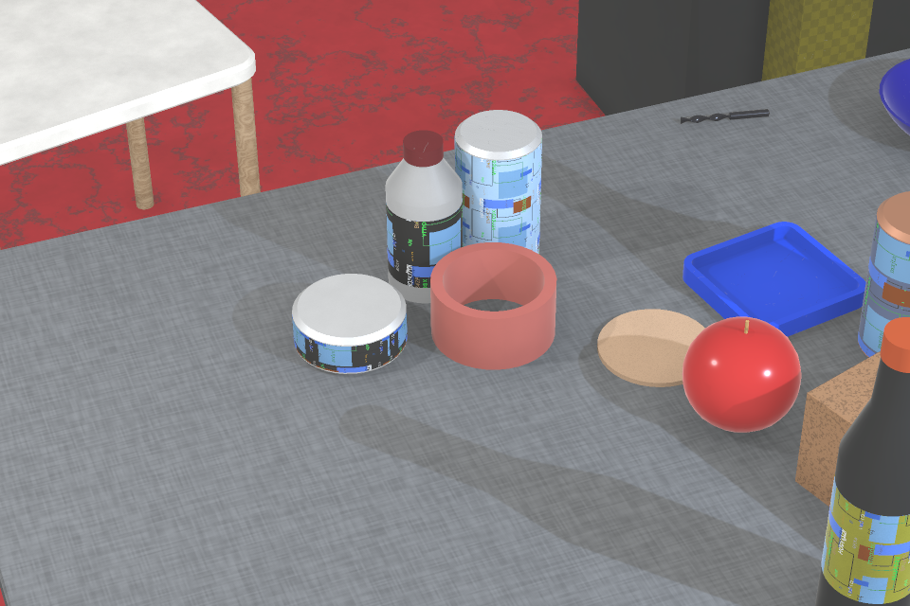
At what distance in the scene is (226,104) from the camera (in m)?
3.423

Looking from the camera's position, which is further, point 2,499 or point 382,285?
point 382,285

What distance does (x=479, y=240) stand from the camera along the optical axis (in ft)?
5.046

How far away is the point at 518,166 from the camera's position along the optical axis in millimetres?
1495

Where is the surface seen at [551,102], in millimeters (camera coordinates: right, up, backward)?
(164, 342, -3423)

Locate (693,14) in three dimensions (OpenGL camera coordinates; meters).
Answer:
(0.354, 0.429, -2.978)

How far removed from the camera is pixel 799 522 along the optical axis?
1.352m

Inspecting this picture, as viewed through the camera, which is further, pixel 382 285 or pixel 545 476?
pixel 382 285

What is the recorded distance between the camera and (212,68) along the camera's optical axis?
2.639 m

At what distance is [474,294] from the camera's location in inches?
60.65

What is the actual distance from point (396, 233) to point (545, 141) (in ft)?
0.836

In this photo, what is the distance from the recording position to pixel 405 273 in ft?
5.020

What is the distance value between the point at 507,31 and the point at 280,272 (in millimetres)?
2101

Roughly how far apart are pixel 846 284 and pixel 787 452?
19.9 cm

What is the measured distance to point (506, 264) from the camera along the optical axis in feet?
5.000

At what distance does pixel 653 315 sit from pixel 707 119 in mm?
283

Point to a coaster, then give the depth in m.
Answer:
[647, 346], 1.494 m

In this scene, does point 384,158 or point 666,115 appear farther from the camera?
point 384,158

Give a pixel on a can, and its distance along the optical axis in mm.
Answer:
(350,324), 1467 mm
